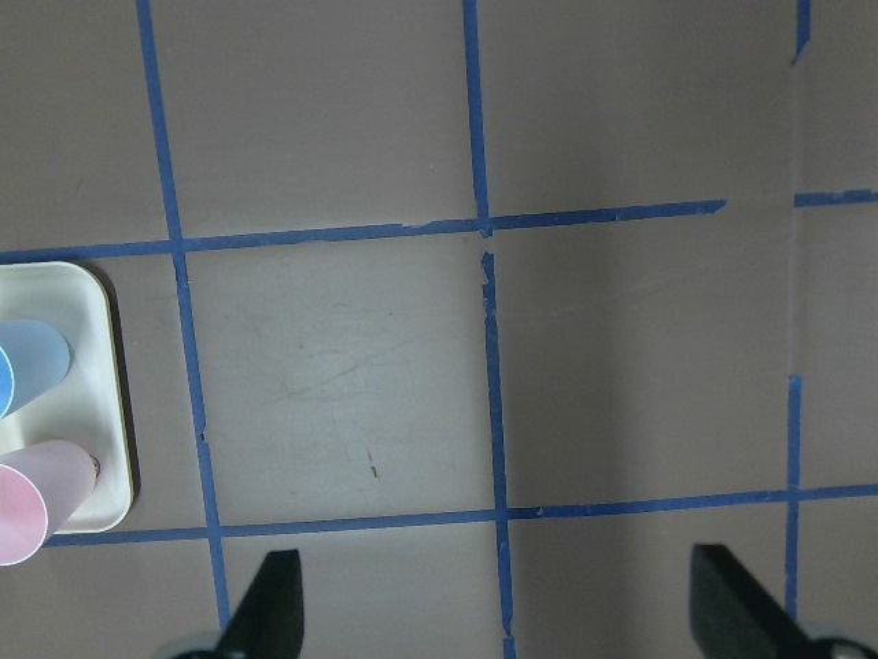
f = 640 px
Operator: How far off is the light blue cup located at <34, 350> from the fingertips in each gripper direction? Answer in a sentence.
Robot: It needs 31.0 centimetres left, 1.0 centimetres up and 30.0 centimetres forward.
